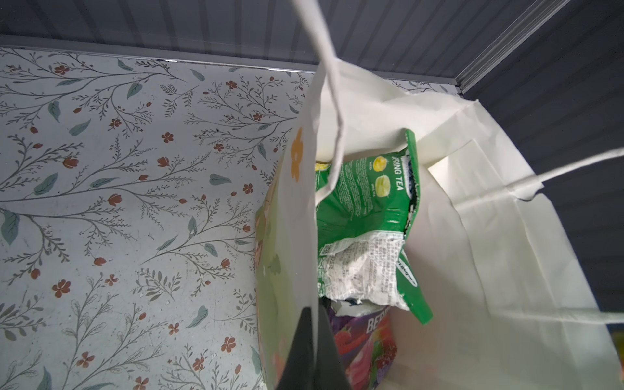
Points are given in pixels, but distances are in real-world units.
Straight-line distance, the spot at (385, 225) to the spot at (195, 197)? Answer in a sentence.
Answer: The spot at (385, 225) and the spot at (195, 197) are 280 mm apart.
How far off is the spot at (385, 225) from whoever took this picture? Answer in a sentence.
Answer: The distance from the camera to the spot at (385, 225) is 154 mm.
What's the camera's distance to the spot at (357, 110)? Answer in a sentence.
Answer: From the lens, the spot at (357, 110) is about 136 mm away.
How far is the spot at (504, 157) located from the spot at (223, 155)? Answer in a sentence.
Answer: Going straight from the spot at (504, 157) to the spot at (223, 155) covers 347 mm.
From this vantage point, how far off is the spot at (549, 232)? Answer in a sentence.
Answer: In this image, the depth of the spot at (549, 232) is roughly 143 mm.
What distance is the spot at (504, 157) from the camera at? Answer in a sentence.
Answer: The spot at (504, 157) is at a depth of 146 mm.
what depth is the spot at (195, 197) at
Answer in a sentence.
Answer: The spot at (195, 197) lies at roughly 322 mm from the camera.
